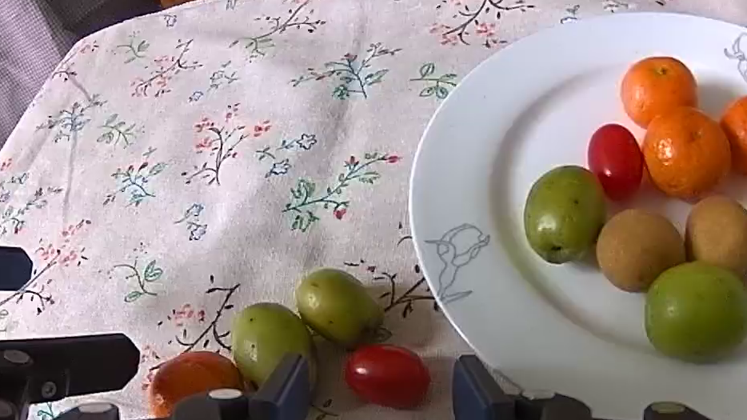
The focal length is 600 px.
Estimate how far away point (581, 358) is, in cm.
17.0
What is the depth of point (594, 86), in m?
0.246
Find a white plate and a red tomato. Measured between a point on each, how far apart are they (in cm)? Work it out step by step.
White plate: at (555, 327), depth ≈ 17.9 cm
Red tomato: at (386, 374), depth ≈ 17.9 cm
Offset across the image ≈ 5.5 cm
Depth offset = 17.9 - 17.9 = 0.0 cm
Distance = √(offset across the image² + depth offset²) = √(5.5² + 0.0²) = 5.5 cm
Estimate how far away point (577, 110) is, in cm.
24.0
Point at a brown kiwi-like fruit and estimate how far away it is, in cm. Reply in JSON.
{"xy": [640, 244], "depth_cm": 16.9}
